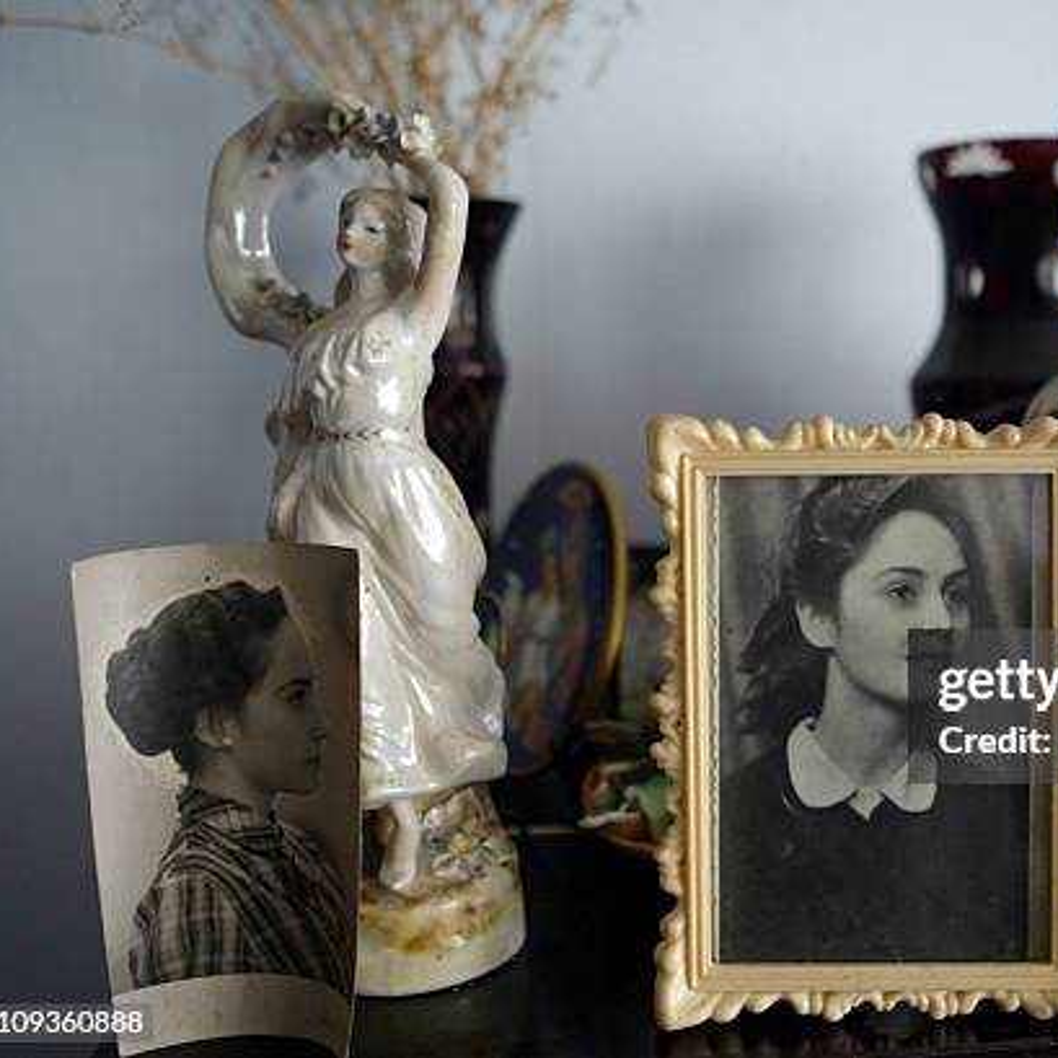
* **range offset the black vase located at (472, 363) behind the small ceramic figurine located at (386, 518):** 6.5 inches
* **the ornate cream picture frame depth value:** 20.5 inches
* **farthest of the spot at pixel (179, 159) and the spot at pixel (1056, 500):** The spot at pixel (179, 159)
